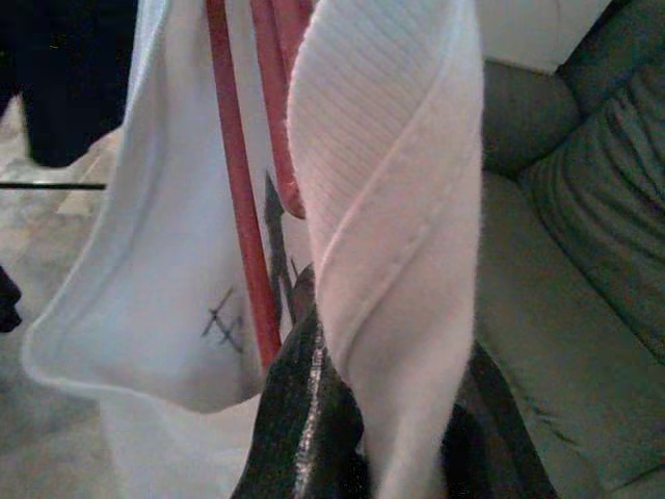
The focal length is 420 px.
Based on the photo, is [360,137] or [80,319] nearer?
[360,137]

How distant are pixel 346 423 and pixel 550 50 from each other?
99.6 centimetres

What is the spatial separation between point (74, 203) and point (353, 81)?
1141 mm

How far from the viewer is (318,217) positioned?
0.062 meters

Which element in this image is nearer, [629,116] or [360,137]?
[360,137]

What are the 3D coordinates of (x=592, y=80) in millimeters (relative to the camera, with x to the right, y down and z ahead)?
(530, -332, 852)

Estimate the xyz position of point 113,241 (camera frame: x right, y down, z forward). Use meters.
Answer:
(-0.089, -0.001, 0.170)

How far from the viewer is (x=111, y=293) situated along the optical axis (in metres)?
0.173

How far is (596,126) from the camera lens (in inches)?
31.62

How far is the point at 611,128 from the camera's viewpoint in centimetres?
76.6

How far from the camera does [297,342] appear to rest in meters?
0.068

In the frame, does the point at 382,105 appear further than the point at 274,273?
No

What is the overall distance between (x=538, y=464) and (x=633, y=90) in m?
0.905

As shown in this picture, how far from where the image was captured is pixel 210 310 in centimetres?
16.5

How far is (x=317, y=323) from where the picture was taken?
6.7 cm

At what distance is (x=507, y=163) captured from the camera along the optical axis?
0.875 meters

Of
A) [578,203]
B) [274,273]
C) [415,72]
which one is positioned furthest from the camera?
[578,203]

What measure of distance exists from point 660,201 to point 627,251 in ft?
0.309

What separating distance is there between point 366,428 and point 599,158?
879mm

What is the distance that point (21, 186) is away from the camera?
3.060 ft

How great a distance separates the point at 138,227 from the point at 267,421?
0.130 metres

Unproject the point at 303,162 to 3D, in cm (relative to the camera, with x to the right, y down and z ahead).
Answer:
(-0.4, -1.2, 6.2)

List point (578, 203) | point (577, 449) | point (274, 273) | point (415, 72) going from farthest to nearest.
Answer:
point (578, 203)
point (577, 449)
point (274, 273)
point (415, 72)
